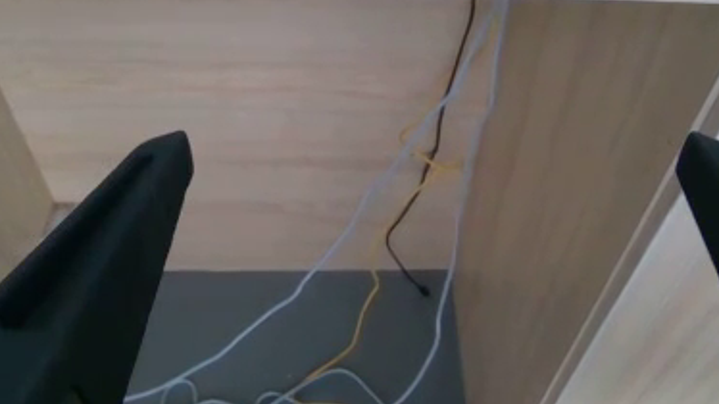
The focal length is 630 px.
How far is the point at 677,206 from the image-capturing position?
1.511 feet

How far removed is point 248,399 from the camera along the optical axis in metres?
1.26

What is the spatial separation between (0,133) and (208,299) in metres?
0.51

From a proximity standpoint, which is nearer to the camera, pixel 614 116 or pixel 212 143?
pixel 614 116

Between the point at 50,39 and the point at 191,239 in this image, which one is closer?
the point at 50,39

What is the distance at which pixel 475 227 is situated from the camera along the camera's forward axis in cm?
114.0

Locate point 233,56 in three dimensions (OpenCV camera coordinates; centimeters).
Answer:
(-18.8, -22.2, 100.2)

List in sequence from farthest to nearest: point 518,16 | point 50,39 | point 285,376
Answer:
1. point 285,376
2. point 50,39
3. point 518,16

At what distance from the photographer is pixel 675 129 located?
43.3 centimetres

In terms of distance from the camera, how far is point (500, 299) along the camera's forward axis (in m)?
0.96

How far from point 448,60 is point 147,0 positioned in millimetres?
450

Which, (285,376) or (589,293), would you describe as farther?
(285,376)

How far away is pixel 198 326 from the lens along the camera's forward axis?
1347 mm

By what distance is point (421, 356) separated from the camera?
1298mm

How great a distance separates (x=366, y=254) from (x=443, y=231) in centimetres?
17.3

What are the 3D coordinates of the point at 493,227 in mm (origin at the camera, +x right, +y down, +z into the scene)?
(210, 40, 1000)

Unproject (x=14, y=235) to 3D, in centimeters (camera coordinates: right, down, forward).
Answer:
(-56.1, 5.4, 111.1)

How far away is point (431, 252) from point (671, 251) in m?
0.87

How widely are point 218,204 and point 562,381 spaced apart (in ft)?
2.50

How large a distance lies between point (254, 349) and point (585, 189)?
87.5 cm

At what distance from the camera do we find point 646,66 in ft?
1.59

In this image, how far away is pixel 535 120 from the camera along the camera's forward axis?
782 millimetres

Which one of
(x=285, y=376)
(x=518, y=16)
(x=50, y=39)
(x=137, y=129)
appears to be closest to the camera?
(x=518, y=16)
